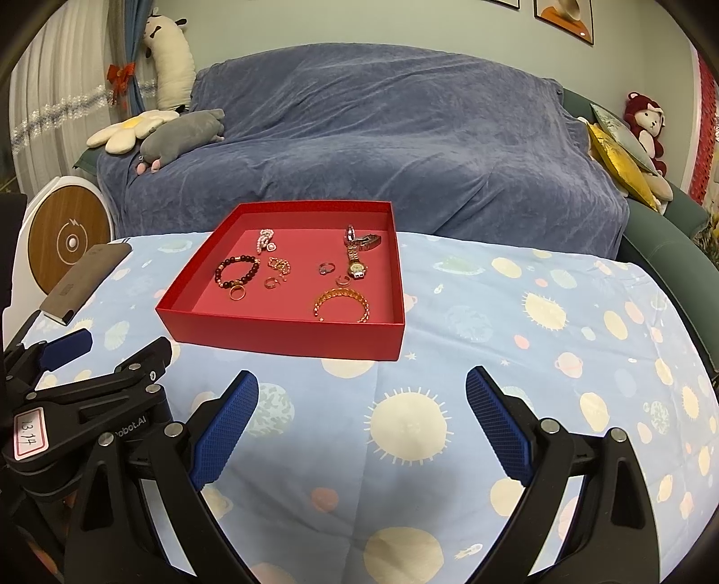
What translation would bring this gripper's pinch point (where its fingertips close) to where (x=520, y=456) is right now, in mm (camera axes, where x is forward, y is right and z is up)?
(-72, 43, -9)

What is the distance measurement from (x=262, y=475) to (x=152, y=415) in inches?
4.65

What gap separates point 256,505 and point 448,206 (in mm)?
818

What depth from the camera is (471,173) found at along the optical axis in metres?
0.743

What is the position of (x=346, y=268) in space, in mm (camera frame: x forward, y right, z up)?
(348, -17, 29)

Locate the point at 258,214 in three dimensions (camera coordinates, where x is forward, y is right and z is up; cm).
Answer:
(40.5, -16.0, 12.2)

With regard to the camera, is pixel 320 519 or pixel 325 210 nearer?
pixel 320 519

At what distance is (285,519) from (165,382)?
0.567 ft

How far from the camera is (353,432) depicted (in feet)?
0.636

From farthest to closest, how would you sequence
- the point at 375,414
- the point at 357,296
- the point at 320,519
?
the point at 357,296, the point at 375,414, the point at 320,519

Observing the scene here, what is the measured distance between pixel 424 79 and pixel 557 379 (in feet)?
4.117

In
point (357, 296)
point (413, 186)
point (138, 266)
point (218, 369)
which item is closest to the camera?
point (218, 369)

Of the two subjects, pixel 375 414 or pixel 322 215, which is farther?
pixel 322 215

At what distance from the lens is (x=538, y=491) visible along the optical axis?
39 millimetres

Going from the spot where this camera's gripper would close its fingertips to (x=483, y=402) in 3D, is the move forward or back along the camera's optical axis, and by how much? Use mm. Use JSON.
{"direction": "back", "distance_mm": 42}

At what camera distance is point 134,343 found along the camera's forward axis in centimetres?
24.2

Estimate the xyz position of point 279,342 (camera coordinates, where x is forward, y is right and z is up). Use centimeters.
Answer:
(23.4, -7.1, -4.5)

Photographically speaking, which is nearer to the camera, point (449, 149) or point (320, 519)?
point (320, 519)

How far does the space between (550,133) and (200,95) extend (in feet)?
5.999

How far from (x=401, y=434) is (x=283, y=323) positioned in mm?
128

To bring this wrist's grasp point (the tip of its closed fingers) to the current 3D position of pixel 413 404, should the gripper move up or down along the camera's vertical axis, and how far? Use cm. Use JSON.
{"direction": "down", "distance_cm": 5.7}

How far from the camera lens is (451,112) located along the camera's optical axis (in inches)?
37.51

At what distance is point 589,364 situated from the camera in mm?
225

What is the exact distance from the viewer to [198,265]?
0.296 metres

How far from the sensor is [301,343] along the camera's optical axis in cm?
23.3

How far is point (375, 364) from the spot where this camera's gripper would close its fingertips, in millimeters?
118

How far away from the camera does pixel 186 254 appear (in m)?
0.377
